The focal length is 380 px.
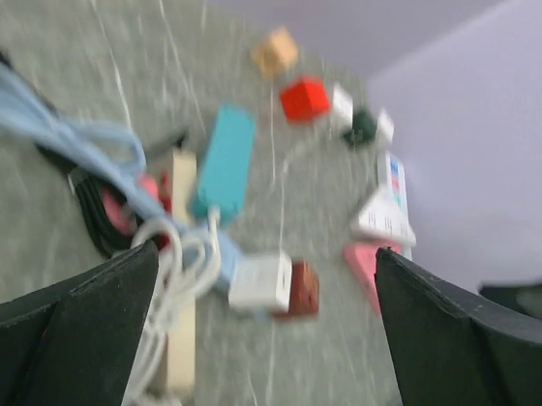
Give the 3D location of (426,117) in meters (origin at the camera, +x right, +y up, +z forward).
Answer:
(0.360, 0.198, 0.867)

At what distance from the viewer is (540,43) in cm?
70.9

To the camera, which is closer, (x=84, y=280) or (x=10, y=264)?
(x=84, y=280)

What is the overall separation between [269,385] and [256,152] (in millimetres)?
333

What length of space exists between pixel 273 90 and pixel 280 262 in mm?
379

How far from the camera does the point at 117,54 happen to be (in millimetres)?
465

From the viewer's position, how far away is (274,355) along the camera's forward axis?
49.9cm

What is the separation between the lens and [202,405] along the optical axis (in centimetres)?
40.9

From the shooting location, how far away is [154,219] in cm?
36.0

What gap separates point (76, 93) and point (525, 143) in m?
0.773

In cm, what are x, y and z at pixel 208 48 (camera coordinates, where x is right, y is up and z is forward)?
(-9.5, 23.6, 58.2)

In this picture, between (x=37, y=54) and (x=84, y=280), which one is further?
(x=37, y=54)

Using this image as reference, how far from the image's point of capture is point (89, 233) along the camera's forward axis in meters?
0.377

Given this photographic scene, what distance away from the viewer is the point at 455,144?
0.820 meters

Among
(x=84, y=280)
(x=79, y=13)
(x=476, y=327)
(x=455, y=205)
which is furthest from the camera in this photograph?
(x=455, y=205)

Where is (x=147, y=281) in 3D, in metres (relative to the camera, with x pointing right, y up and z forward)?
(-0.045, -0.029, 0.140)

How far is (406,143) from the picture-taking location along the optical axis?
0.899 meters

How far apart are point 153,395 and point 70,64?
360 mm

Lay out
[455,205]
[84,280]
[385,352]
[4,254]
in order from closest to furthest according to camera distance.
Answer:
[84,280] → [4,254] → [385,352] → [455,205]

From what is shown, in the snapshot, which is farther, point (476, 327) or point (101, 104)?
point (101, 104)

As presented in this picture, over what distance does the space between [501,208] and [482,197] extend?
43mm

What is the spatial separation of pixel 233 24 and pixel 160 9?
0.146m

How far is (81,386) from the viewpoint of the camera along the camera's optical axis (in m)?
0.094
